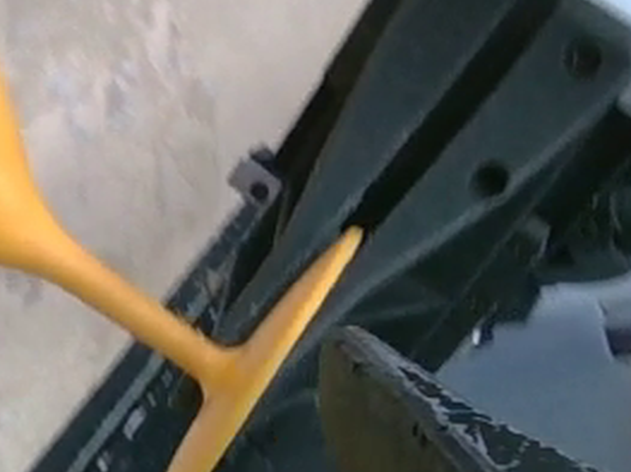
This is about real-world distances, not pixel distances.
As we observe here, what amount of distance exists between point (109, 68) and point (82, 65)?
18 millimetres

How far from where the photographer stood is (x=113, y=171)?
0.532 meters

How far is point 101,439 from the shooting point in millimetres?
485

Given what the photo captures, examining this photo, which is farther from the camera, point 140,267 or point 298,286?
point 140,267

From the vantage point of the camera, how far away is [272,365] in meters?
0.205

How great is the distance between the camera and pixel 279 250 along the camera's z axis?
22.6 centimetres

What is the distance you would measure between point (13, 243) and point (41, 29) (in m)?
0.352

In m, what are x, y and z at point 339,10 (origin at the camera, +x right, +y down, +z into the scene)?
(0.014, -0.157, 0.726)

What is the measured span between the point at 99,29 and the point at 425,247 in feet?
1.200

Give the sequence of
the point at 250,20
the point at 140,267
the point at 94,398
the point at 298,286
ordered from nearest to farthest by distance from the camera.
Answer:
the point at 298,286, the point at 94,398, the point at 140,267, the point at 250,20

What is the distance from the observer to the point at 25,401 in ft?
1.502

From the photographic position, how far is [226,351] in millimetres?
213

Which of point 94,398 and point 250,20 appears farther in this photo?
point 250,20

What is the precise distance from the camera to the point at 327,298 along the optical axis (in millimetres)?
222

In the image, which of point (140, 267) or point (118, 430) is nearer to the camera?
point (118, 430)

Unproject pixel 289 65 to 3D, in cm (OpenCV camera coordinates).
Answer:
(-2.0, -11.0, 66.8)

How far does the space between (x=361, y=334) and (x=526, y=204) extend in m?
0.112

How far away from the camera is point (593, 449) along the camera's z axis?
80.5 cm

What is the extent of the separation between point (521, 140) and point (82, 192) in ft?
1.046

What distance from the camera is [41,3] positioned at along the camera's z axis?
51.9 centimetres

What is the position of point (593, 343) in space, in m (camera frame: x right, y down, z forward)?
(0.205, 0.081, 0.845)

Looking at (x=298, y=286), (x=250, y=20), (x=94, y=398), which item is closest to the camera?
(x=298, y=286)

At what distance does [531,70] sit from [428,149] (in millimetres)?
28
